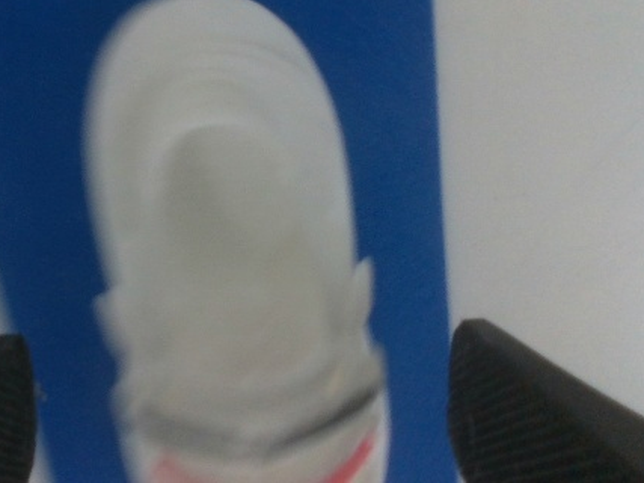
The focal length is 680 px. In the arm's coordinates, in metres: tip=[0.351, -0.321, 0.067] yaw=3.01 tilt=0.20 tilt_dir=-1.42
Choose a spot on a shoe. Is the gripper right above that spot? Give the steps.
Shoe: at (223, 242)
Where the gripper would land: (255, 306)
Offset right in the image ≈ -0.007 m
Offset up in the image ≈ 0.015 m
Image right, in the arm's axes = (cos(yaw), sin(yaw)) = (cos(3.01), sin(3.01)) = (-0.991, 0.131)
Image up, in the arm's axes = (-sin(yaw), cos(yaw)) = (-0.131, -0.991)
Move = offset right × image right + offset up × image up = -0.007 × (-0.991, 0.131) + 0.015 × (-0.131, -0.991) = (0.005, -0.016) m
Target = tip + move = (0.351, -0.321) + (0.005, -0.016) = (0.356, -0.337) m
Length of the move = √(0.005² + (-0.016)²) = 0.017 m
Lined up (within 0.02 m)? 0.017 < 0.02, so yes
